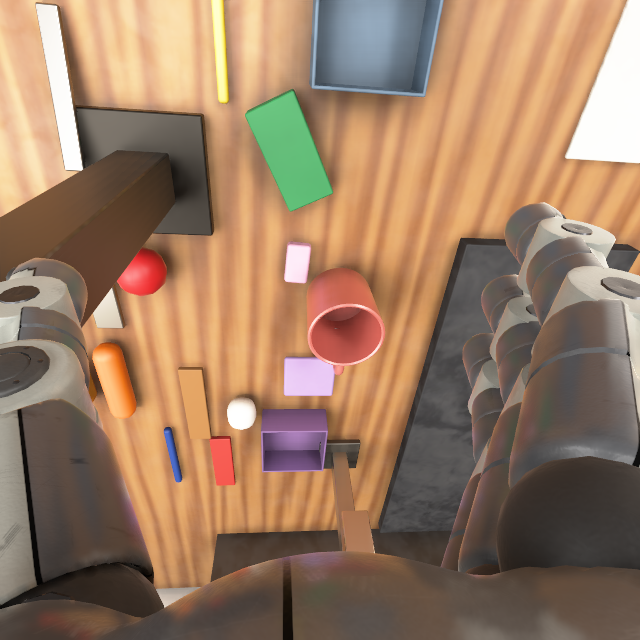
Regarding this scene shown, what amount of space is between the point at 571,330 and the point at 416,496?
76.3 cm

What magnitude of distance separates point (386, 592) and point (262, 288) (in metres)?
0.470

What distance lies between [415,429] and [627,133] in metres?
0.467

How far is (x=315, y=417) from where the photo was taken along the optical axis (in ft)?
1.980

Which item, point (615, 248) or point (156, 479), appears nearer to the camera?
point (615, 248)

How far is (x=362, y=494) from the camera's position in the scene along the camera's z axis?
0.770m

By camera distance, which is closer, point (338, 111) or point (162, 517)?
point (338, 111)

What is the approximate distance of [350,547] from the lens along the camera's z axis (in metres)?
0.481

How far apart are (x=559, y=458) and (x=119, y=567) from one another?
0.232ft

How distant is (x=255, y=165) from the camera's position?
407 millimetres

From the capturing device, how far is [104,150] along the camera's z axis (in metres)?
0.376

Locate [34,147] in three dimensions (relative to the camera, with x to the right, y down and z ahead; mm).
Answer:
(-282, -170, 384)

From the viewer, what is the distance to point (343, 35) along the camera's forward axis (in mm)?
344

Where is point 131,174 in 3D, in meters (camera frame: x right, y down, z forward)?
(-0.151, -0.117, 0.312)

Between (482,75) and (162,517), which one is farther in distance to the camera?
(162,517)

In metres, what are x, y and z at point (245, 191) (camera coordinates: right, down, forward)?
(-0.081, -0.139, 0.421)

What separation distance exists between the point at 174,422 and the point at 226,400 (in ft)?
0.321

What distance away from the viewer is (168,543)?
0.826m

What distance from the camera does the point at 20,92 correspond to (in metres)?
0.357

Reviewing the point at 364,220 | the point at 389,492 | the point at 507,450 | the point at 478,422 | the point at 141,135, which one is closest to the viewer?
the point at 507,450

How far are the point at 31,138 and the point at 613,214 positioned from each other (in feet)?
2.101

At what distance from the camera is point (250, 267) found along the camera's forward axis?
1.552 feet

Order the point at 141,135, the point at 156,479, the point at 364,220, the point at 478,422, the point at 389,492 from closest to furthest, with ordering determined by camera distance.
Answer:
the point at 478,422
the point at 141,135
the point at 364,220
the point at 156,479
the point at 389,492
